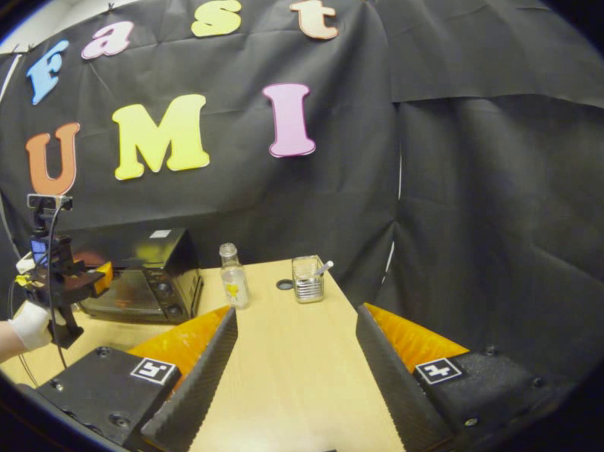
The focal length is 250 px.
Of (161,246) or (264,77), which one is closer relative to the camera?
(161,246)

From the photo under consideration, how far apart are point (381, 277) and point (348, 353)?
0.714 m

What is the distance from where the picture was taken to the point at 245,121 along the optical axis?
715 mm

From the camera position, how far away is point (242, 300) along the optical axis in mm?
543

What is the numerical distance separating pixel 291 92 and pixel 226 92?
219 mm

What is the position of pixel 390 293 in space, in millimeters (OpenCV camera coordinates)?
(416, 361, 1040)

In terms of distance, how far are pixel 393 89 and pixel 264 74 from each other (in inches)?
19.57

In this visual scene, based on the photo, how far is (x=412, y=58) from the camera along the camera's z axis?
2.009 ft

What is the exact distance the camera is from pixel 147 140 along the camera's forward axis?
646mm

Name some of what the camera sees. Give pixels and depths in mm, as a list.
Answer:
- oven (140, 279): 410 mm
- wooden table (292, 378): 350 mm

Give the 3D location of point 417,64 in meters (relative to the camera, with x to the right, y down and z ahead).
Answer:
(0.423, -0.646, 0.602)

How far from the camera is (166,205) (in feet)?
2.402

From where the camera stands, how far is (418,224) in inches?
32.82

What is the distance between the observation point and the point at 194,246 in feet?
2.619

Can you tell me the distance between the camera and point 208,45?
1.900ft

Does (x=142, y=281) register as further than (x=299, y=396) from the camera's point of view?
Yes

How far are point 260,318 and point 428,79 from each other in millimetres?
960

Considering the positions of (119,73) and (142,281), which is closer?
(142,281)
